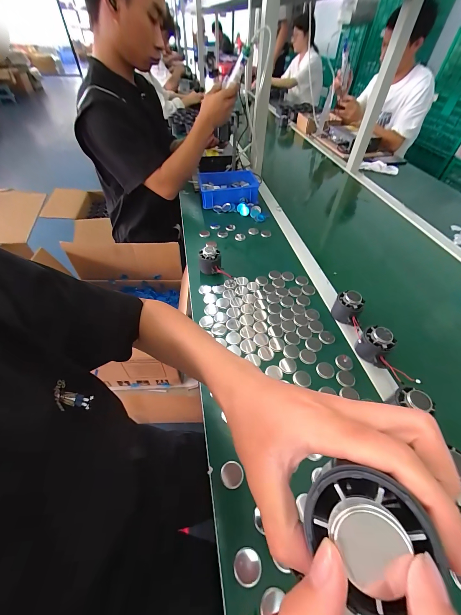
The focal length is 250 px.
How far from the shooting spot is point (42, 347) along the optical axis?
8.11 inches

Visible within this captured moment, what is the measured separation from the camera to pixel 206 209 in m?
0.85

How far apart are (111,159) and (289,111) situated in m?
1.49

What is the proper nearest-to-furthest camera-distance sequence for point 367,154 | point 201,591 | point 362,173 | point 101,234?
point 201,591 < point 362,173 < point 367,154 < point 101,234

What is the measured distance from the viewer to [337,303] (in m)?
0.50

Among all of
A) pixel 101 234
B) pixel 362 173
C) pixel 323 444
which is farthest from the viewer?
pixel 101 234

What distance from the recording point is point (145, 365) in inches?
29.23

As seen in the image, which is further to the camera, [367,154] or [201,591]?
[367,154]

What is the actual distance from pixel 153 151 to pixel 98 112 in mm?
184

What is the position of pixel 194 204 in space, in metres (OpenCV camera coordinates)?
(-0.134, -0.379, 0.906)

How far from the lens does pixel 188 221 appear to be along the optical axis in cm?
85.2

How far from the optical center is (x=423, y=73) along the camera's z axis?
1172mm

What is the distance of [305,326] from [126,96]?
95.1 centimetres

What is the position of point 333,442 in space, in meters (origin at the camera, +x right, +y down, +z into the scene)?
(0.054, 0.071, 0.129)

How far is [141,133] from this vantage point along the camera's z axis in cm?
85.2

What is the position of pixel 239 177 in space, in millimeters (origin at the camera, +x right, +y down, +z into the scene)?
(34, -485, 917)

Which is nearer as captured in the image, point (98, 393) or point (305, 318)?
point (98, 393)

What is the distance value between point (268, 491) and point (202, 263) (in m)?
0.51

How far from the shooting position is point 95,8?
738mm

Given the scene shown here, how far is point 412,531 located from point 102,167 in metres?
1.05

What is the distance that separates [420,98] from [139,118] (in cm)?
135.0

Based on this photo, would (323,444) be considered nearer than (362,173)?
Yes

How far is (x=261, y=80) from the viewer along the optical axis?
61.0 cm
